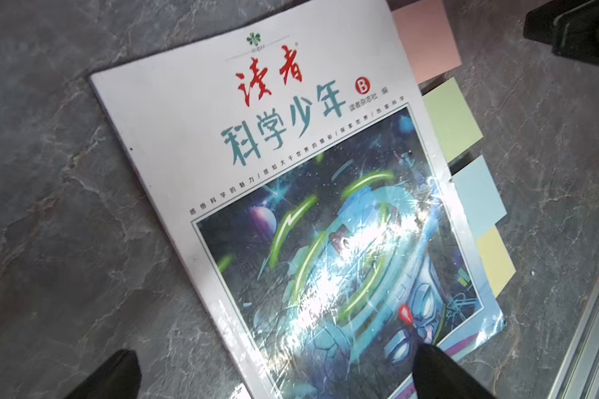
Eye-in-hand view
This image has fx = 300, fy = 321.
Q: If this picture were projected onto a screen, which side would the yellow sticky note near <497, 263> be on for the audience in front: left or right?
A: Right
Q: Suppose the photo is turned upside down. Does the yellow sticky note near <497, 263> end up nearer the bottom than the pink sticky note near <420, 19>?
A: No
